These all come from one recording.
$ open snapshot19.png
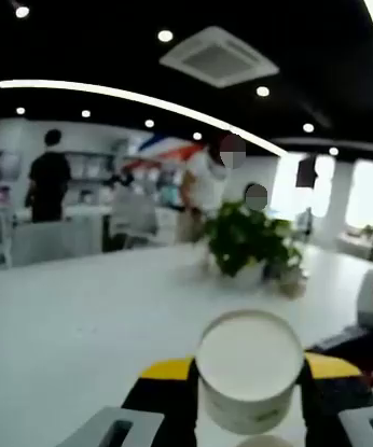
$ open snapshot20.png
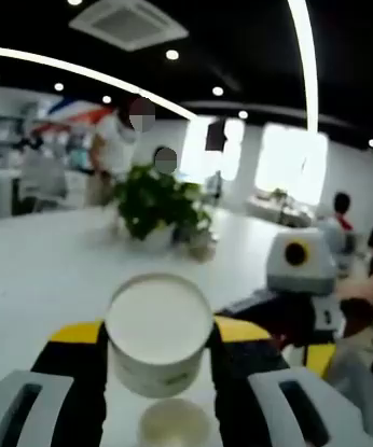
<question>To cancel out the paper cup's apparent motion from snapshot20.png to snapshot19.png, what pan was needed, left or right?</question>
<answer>Right</answer>
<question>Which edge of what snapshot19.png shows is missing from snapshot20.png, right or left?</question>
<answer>Left</answer>
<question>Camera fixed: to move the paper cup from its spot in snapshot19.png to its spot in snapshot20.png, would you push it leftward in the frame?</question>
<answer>Yes</answer>
